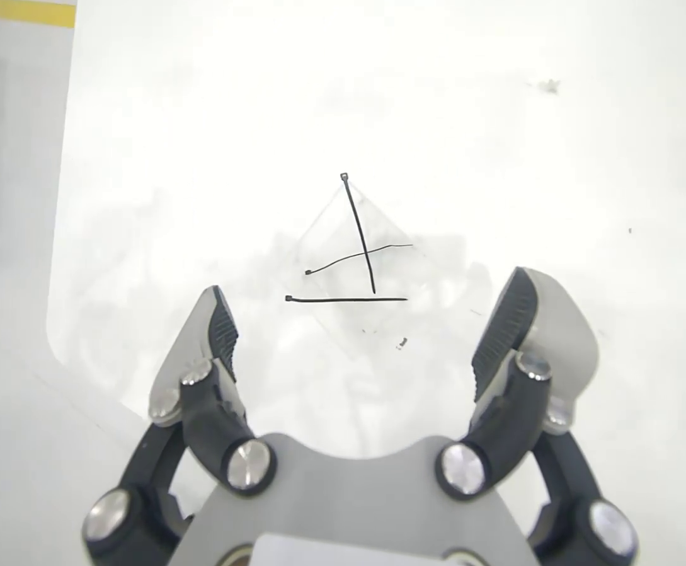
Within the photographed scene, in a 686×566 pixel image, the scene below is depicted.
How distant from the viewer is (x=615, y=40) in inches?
6.33

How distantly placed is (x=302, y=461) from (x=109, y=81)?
46.5 cm

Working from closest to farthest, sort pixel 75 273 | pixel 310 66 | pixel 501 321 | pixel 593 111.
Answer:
pixel 501 321 → pixel 593 111 → pixel 310 66 → pixel 75 273

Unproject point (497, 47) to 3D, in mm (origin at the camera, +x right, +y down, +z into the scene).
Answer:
(112, -169, 185)

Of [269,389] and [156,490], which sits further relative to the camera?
[269,389]

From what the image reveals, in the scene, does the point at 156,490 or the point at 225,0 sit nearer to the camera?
the point at 156,490

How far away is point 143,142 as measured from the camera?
0.318 metres

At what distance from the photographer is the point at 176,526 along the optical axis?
7.0 cm

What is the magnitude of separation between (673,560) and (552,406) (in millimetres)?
246

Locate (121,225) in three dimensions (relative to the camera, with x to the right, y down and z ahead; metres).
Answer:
(-0.255, -0.068, 0.338)

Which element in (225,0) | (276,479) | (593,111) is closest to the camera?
(276,479)

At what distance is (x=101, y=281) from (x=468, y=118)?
432 millimetres

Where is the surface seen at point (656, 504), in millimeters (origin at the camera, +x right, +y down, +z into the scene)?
(206, 145, 179)

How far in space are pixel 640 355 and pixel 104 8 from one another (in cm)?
61.8

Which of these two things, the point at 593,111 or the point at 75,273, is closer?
the point at 593,111

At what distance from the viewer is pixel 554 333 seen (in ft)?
0.242

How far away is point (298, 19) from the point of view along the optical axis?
24.1cm

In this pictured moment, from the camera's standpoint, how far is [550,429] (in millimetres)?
71

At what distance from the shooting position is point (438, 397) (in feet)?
0.737

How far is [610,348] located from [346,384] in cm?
19.4

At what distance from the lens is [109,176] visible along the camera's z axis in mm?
341

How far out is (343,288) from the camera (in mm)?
244
